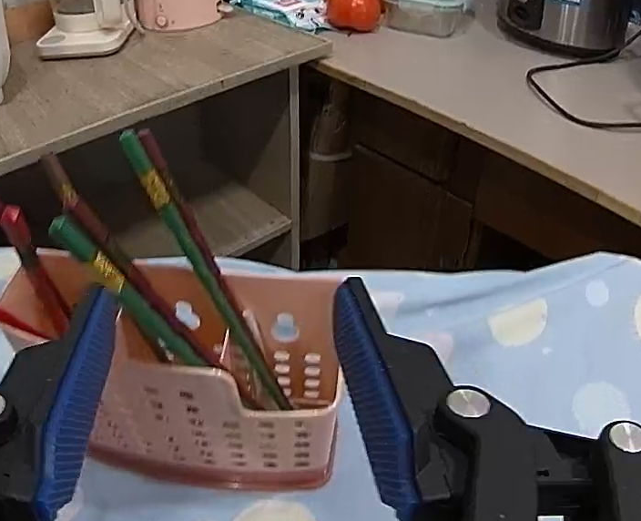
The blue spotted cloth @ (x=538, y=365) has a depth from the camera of 0.409 m.
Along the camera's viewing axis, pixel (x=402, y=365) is 0.098 m out.
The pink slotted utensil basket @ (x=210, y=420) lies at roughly 0.292 m from the camera.
